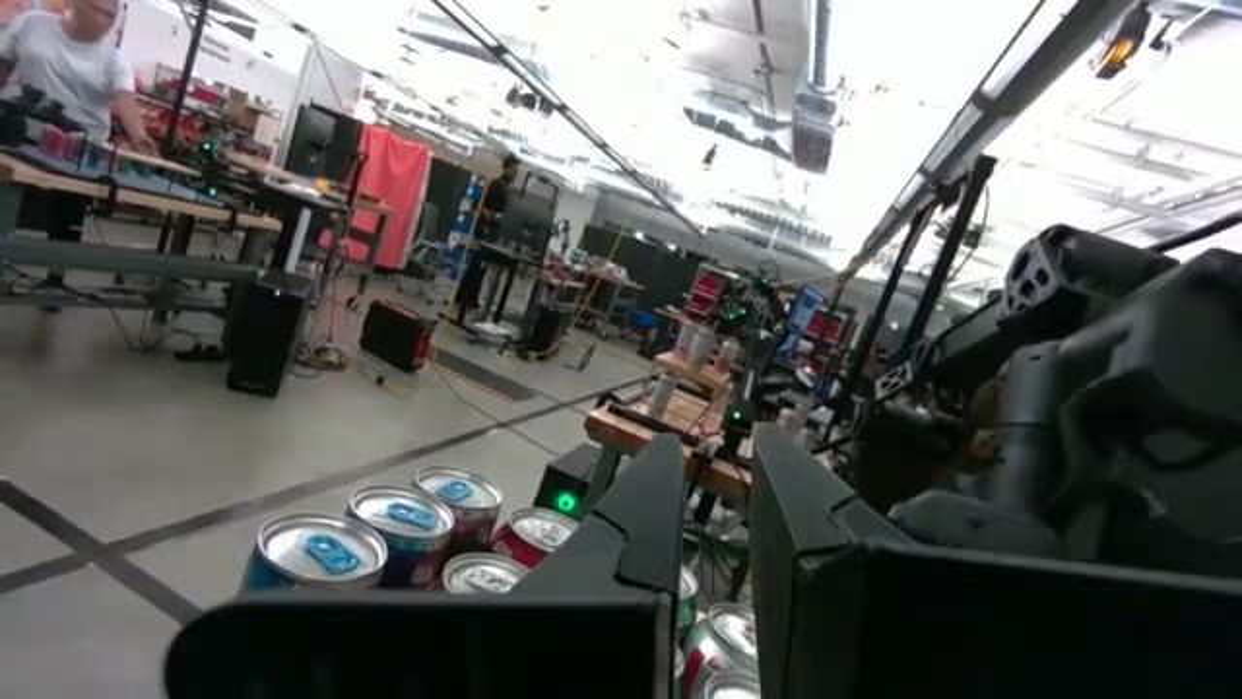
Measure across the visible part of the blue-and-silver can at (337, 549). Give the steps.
True size: about 5.2 cm
Edge pixels: (252, 552), (387, 548)
Size in pixels = sqrt((387 - 252)^2 + (552 - 548)^2) = 135 px
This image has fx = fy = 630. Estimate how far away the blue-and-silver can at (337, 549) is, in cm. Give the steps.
Distance = focal length * true size / size in pixels = 630 * 5.2 / 135 = 24.3 cm
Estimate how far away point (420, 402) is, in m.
3.946
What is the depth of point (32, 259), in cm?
255.1
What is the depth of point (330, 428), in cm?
316.3
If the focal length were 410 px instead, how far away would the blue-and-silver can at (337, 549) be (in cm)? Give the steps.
Distance = focal length * true size / size in pixels = 410 * 5.2 / 135 = 15.8 cm
